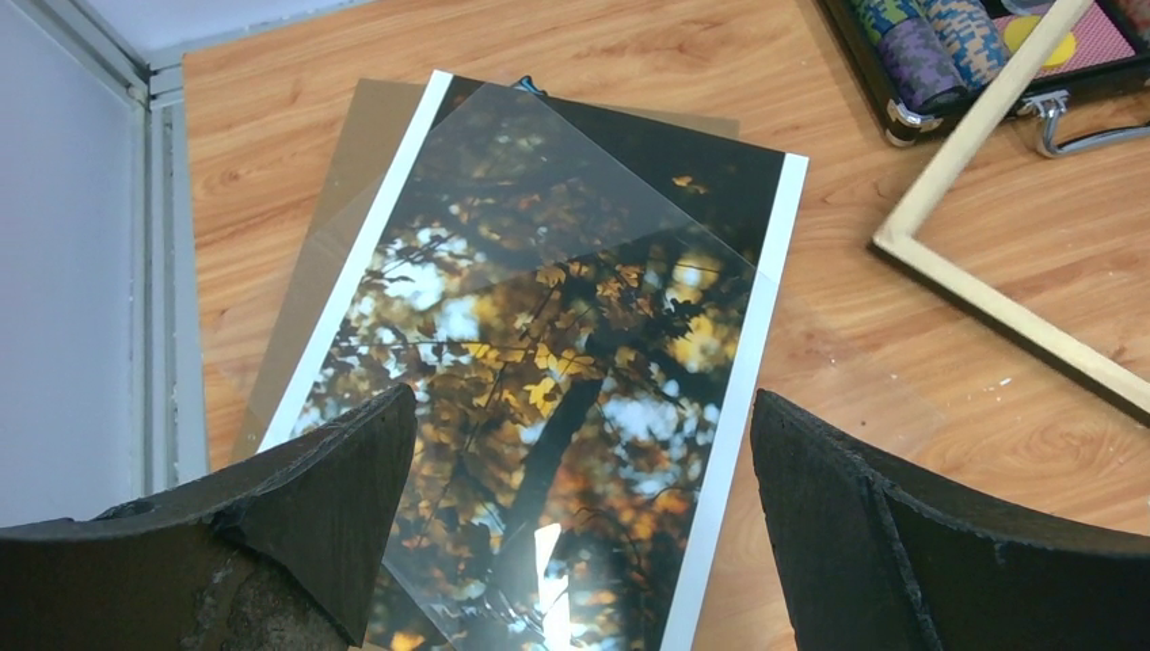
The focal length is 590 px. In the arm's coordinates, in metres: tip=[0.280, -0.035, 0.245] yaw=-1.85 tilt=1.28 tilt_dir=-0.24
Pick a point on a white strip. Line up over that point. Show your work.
White strip: at (776, 244)
Spot straight below the gripper: (615, 501)
Error right in the picture ≈ 0.113 m
Error up in the picture ≈ 0.172 m
Picture right, in the arm's axes = (cos(yaw), sin(yaw)) = (cos(-1.85), sin(-1.85)) = (-0.276, -0.961)
Picture up, in the arm's axes = (-sin(yaw), cos(yaw)) = (0.961, -0.276)
Move = error right · picture right + error up · picture up = 0.113 · (-0.276, -0.961) + 0.172 · (0.961, -0.276) = (0.134, -0.156) m
Goal = tip + move = (0.280, -0.035) + (0.134, -0.156) = (0.414, -0.191) m
Length of the move = √(0.134² + (-0.156)²) = 0.206 m
Lined up to begin with (within 0.02 m)? 0.206 ≥ 0.02, so no
